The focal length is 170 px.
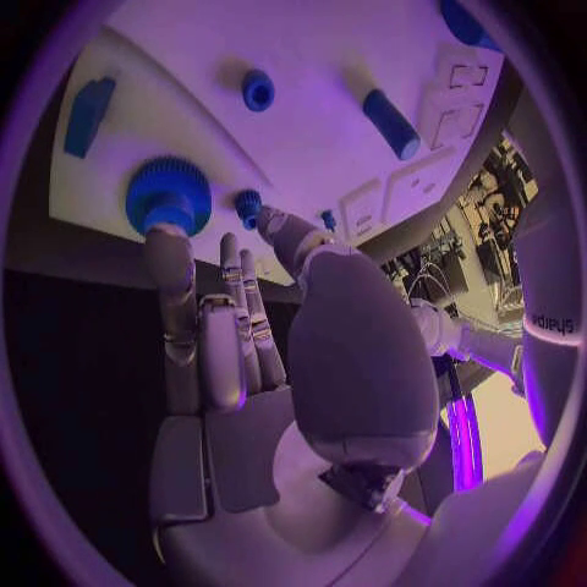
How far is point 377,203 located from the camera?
188 millimetres

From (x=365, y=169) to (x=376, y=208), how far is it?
80 mm

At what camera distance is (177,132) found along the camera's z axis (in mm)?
60

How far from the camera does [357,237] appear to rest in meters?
0.266

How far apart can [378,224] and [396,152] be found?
21.0 centimetres

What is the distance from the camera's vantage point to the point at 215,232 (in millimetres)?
146

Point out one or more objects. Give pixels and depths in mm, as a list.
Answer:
- board (318, 160): 110 mm
- small blue peg (248, 206): 118 mm
- gear (170, 197): 76 mm

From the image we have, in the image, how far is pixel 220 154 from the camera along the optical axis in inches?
3.32

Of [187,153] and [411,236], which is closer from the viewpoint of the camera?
[187,153]

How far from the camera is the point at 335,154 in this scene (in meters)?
0.108

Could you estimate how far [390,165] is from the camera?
0.137m

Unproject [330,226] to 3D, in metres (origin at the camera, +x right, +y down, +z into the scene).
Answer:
(0.049, -0.063, 0.182)

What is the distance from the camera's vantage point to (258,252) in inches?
8.17

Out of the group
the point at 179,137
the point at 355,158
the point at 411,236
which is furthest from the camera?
the point at 411,236

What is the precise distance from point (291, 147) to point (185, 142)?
2.61 inches

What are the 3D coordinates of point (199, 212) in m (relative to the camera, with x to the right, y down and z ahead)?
(-0.063, -0.047, 0.102)

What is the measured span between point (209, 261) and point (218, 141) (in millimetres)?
124

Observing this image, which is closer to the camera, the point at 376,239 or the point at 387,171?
the point at 387,171
